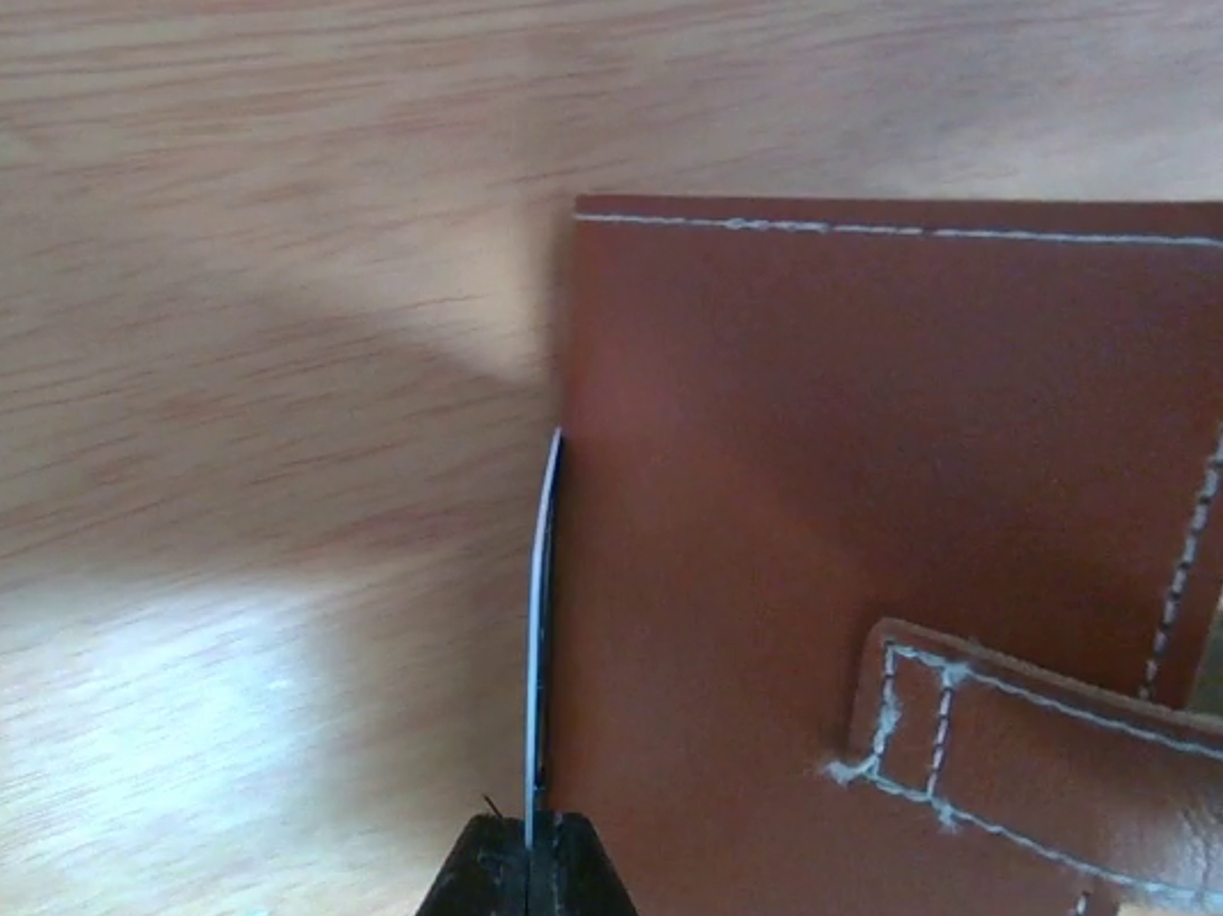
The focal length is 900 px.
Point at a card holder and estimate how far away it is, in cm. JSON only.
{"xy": [873, 462], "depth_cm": 9.1}
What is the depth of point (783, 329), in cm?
9.6
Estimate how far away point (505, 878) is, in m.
0.079
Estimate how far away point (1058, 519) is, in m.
0.079
